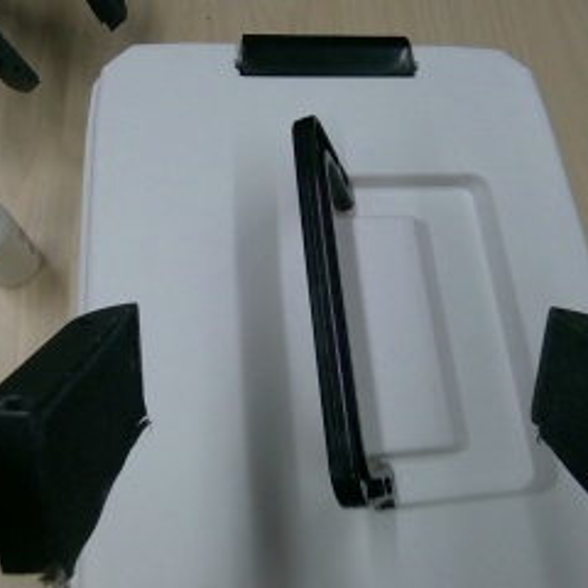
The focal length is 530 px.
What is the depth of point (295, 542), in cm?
14.8
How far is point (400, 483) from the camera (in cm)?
16.0
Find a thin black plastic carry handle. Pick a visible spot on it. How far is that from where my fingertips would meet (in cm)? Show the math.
Where the fingertips would meet: pixel (328, 324), depth: about 11.2 cm
Thin black plastic carry handle: pixel (361, 478), depth: about 12.3 cm
Forward = object depth - fingertip depth = 12.3 - 11.2 = 1.1 cm
Right of the fingertips: about 0.9 cm
Down from the fingertips: about 3.6 cm
Total distance = sqrt(forward^2 + right^2 + down^2) = sqrt(1.1^2 + 0.9^2 + 3.6^2) = 3.9 cm
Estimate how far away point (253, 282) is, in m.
0.174
